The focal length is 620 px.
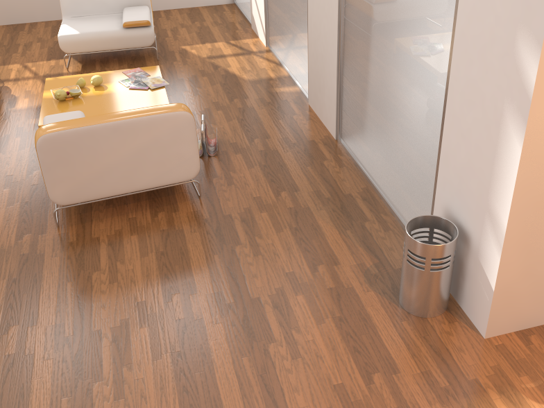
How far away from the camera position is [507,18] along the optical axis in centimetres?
230

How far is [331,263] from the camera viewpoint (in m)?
3.44

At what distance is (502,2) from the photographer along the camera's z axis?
7.57 ft

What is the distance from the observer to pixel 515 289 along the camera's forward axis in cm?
279

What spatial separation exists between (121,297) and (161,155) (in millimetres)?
924

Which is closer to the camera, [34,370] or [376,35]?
[34,370]

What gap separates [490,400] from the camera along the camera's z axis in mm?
2629

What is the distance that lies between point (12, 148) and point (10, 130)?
330 mm

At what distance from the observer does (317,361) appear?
2.85 meters

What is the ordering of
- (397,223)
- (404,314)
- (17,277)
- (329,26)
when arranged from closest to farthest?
(404,314) → (17,277) → (397,223) → (329,26)

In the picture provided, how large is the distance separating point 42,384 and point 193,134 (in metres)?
1.64

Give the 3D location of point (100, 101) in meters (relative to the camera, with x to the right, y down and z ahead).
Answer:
(-1.40, -0.84, 5.05)

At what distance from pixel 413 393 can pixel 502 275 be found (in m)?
0.65

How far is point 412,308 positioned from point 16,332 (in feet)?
6.41

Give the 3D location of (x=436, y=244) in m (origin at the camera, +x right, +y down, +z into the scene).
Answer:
(0.83, 0.20, 3.08)

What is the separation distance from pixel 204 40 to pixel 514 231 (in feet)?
16.1

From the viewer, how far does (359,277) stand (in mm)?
3324

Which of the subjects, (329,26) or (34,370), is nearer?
(34,370)

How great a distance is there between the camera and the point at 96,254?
3.59m

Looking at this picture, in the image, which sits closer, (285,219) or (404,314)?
(404,314)

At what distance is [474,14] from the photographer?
251cm

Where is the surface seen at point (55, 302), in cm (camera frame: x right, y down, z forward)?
(-112, 51, 326)

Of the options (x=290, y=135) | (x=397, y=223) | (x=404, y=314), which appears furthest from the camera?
(x=290, y=135)
